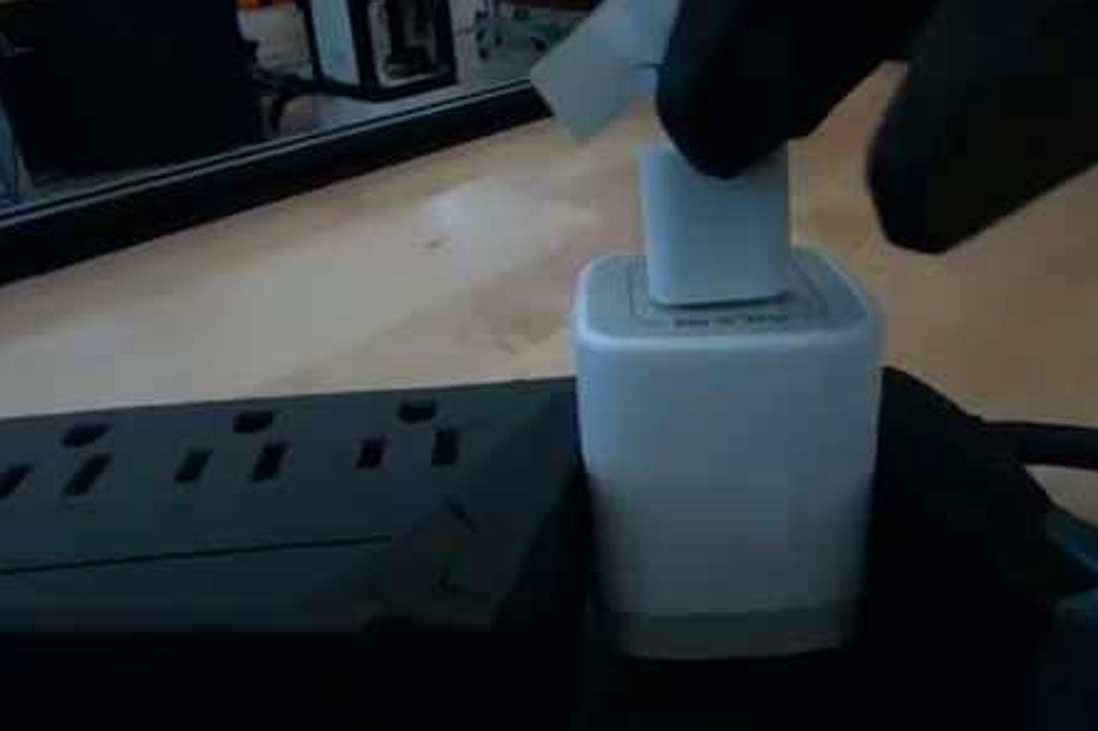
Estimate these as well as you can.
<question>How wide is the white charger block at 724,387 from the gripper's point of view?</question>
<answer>About 0.031 m</answer>
